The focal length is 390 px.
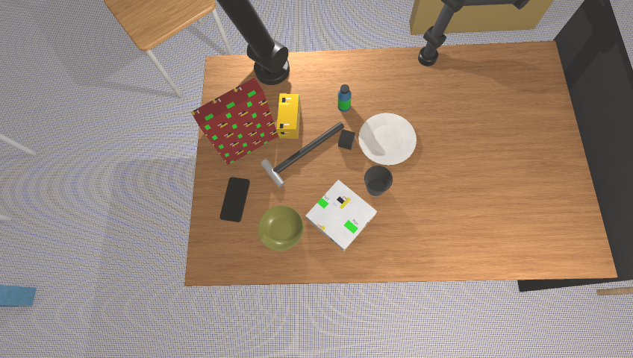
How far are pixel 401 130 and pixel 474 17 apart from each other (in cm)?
125.3

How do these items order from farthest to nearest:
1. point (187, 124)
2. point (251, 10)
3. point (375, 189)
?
1. point (187, 124)
2. point (375, 189)
3. point (251, 10)

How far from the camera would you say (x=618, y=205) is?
116.9 cm

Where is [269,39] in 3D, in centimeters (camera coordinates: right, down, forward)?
(-15.5, -46.3, 128.2)

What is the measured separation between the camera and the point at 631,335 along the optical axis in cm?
173.4

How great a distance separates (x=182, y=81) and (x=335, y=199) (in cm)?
149.3

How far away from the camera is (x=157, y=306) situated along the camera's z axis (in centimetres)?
187.7

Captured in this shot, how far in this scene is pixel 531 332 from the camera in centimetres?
175.8

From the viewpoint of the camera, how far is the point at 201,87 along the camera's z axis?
227.5 cm

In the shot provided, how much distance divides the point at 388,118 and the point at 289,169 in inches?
15.79

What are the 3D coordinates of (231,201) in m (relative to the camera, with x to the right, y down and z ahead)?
(-0.289, 0.078, 1.314)

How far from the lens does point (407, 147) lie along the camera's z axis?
1344mm

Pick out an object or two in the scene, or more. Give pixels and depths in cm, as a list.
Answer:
- hammer (298, 155): 134.0 cm
- box (237, 121): 116.7 cm
- bottle (344, 98): 133.0 cm

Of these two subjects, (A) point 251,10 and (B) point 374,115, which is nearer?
(A) point 251,10

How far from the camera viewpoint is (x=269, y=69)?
136.8cm

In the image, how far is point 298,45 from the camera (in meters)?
2.340

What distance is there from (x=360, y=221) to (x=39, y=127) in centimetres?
207.0

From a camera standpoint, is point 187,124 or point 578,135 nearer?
point 578,135
